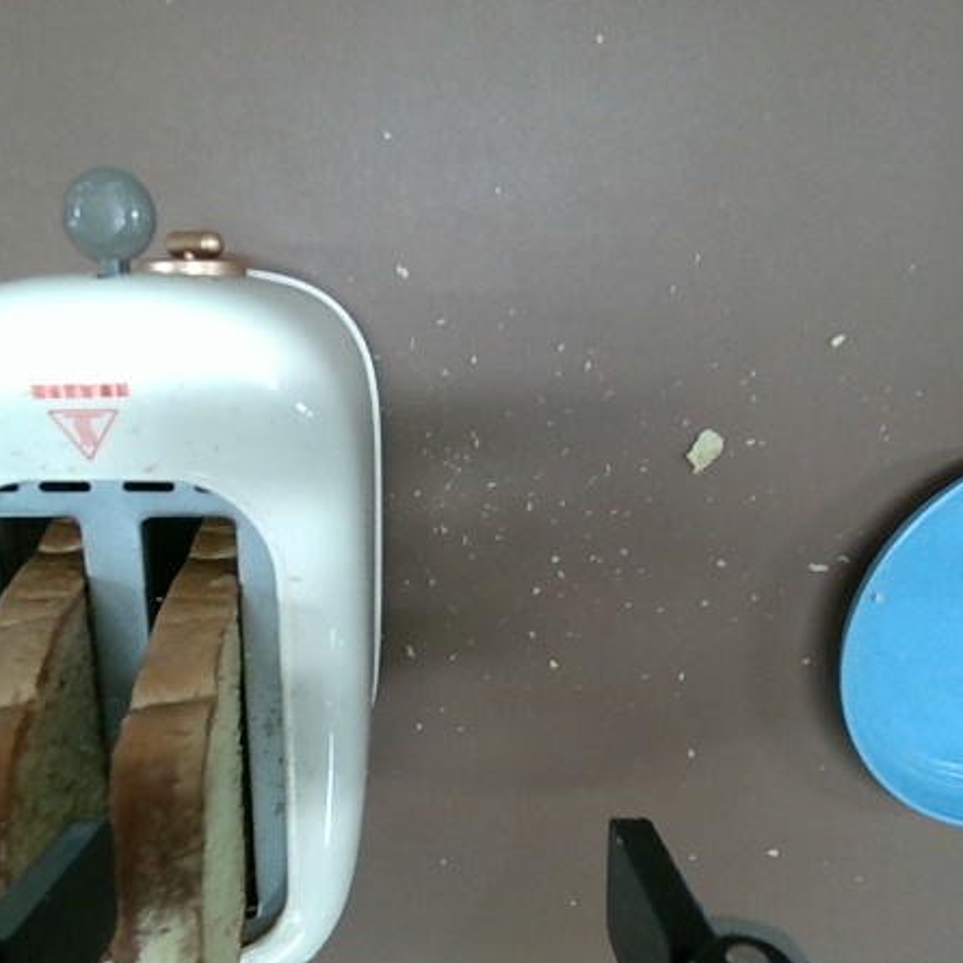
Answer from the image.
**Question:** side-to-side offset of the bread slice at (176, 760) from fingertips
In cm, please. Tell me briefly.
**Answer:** I'd say 3.9 cm left.

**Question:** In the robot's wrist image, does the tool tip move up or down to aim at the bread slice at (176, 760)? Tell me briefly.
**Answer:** I'd say up.

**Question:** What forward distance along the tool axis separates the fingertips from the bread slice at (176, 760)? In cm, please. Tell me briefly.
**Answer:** The bread slice at (176, 760) is 0.7 cm ahead.

